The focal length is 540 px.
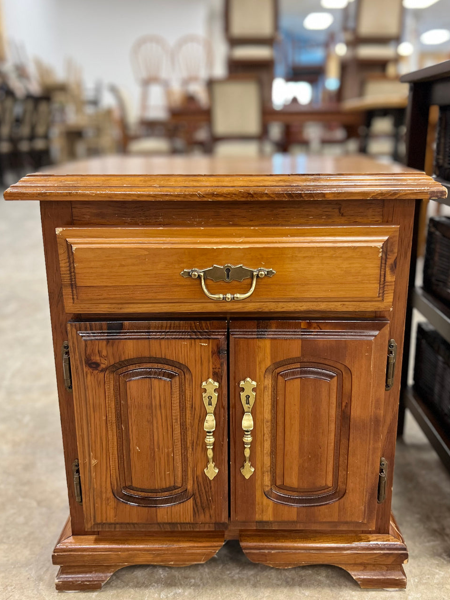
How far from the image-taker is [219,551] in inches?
39.6

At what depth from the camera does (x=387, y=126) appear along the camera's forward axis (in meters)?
5.39

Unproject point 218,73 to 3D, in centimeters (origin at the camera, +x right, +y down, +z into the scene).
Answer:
(-15, -530, 1256)

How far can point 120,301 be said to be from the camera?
0.80m

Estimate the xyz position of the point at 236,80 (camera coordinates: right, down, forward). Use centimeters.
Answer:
(9, -173, 423)

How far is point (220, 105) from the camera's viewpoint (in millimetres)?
4298

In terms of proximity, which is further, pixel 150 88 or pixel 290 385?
pixel 150 88

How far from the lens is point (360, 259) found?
775 mm

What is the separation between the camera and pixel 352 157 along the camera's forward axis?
3.76 feet

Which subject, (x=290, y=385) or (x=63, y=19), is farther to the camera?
(x=63, y=19)

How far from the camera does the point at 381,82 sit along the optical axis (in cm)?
464

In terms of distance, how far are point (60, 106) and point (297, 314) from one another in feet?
27.8

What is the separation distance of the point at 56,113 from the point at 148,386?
8.51m

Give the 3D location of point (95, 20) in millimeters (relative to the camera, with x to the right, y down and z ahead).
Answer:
(-2425, -5235, 10113)

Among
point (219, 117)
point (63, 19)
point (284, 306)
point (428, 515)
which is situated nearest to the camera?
point (284, 306)

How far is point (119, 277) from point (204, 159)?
20.7 inches

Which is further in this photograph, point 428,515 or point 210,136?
point 210,136

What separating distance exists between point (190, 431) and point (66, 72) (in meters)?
9.90

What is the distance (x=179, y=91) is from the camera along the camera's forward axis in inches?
381

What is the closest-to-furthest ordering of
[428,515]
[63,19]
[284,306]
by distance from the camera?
[284,306]
[428,515]
[63,19]

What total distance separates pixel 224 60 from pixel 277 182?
12.9 meters

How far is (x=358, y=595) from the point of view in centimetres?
89

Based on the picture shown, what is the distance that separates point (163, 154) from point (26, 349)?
3.88m
